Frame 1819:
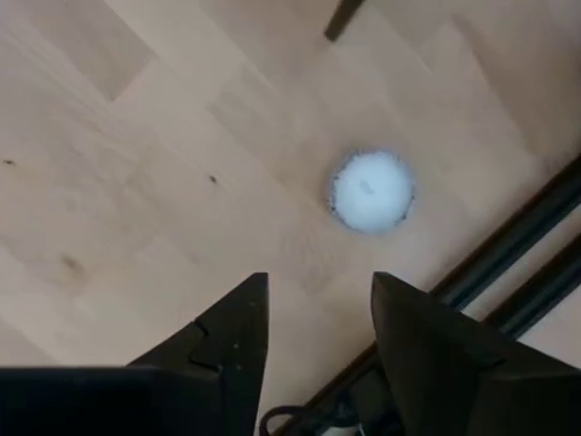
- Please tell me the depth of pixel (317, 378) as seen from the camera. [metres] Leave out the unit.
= 0.340
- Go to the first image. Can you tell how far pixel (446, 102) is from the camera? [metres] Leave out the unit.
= 0.307
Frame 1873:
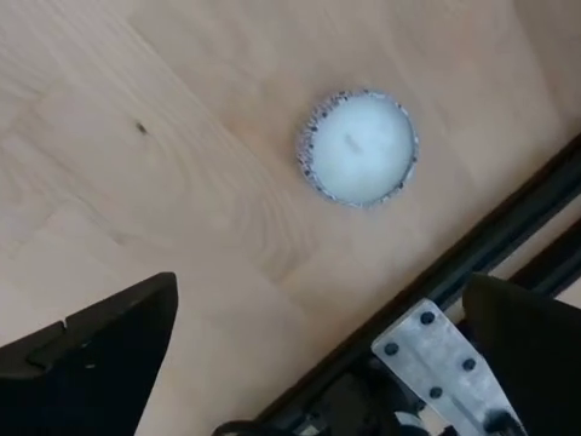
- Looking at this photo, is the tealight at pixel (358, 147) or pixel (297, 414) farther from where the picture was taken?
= pixel (297, 414)
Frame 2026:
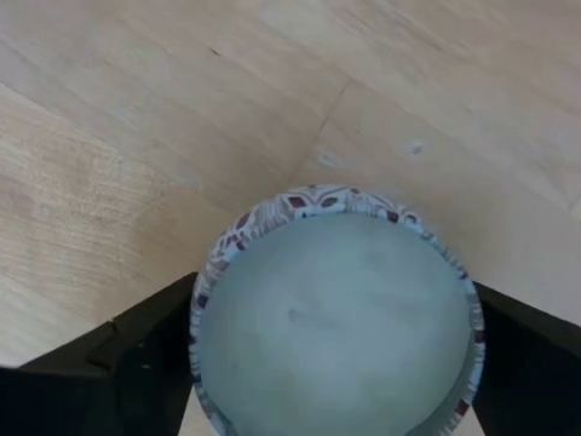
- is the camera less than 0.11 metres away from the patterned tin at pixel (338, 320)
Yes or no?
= Yes
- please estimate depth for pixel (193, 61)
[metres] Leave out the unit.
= 0.094
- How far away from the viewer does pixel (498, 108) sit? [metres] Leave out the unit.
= 0.104
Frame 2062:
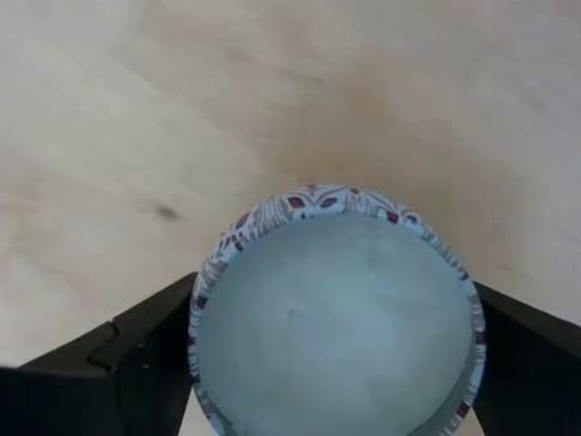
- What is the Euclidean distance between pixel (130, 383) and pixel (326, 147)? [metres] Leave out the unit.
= 0.086
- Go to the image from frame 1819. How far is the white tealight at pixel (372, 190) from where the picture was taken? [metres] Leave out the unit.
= 0.280
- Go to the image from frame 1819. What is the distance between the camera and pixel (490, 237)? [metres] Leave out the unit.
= 0.330
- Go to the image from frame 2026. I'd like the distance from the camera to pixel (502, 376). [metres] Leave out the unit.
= 0.078
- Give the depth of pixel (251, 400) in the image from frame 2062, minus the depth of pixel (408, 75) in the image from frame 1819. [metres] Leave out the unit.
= -0.222
